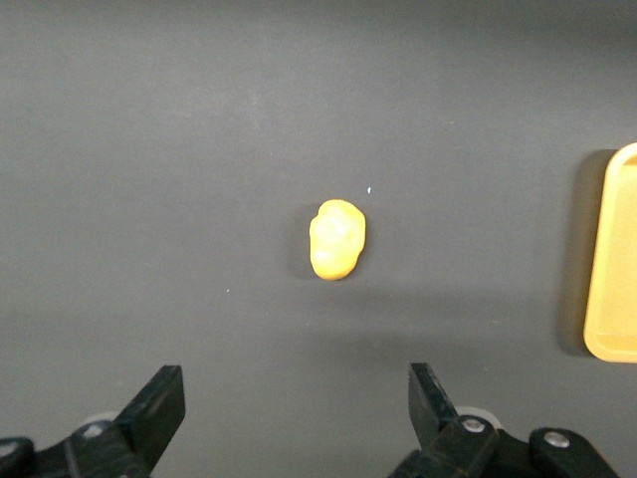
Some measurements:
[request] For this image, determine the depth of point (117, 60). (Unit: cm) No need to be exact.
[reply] Looks like 45 centimeters.
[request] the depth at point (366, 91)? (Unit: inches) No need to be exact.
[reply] Around 18 inches.
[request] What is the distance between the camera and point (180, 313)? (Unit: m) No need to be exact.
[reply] The depth is 0.50 meters.
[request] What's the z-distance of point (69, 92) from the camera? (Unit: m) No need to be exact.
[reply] 0.46 meters.
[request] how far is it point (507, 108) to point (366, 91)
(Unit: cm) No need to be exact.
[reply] Around 17 centimeters, point to point.
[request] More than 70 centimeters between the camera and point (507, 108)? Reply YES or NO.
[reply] NO.
